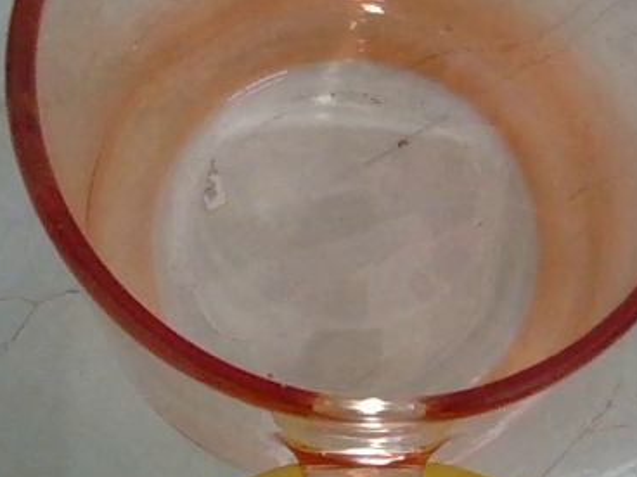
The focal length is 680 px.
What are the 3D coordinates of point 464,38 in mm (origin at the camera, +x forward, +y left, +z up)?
(149, -32, 44)

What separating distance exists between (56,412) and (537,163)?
12.3 centimetres

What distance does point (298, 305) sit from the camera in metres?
0.156

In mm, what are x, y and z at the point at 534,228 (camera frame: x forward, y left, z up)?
(156, -50, 2)

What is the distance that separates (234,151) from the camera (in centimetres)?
15.9

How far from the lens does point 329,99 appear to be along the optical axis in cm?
16.0

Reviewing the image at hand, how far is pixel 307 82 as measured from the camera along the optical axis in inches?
6.32

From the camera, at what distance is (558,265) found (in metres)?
0.143

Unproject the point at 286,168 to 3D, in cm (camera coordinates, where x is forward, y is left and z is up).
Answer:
(15.9, 0.7, 1.6)

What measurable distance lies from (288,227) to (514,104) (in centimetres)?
5.9

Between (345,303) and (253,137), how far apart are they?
1.73 inches

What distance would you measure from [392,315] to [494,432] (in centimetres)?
3.6

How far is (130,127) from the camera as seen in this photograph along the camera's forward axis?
14.5cm

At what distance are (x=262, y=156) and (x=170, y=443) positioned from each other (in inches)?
2.71

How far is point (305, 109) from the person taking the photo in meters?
0.160

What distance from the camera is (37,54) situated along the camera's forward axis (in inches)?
3.34

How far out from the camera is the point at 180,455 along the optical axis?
15.6 centimetres

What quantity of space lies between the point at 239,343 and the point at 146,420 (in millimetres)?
28
